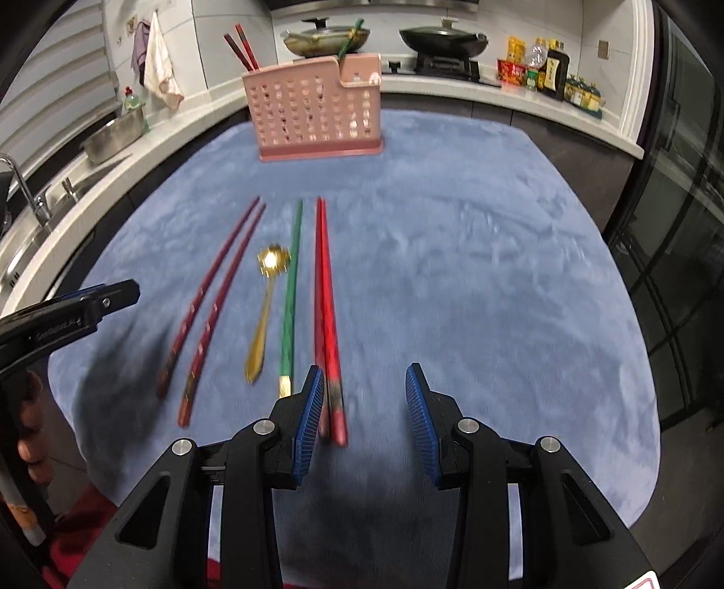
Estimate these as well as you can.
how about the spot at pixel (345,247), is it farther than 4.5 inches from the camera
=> yes
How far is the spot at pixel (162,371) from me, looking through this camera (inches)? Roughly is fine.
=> The camera is 7 inches from the spot at pixel (162,371).
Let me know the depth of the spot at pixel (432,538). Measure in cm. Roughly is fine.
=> Depth: 11 centimetres.
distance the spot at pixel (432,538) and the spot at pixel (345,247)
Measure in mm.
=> Close to 226 millimetres.
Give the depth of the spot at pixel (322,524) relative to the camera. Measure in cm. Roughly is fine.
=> About 12 centimetres.
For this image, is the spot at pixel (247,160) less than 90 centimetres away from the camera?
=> yes
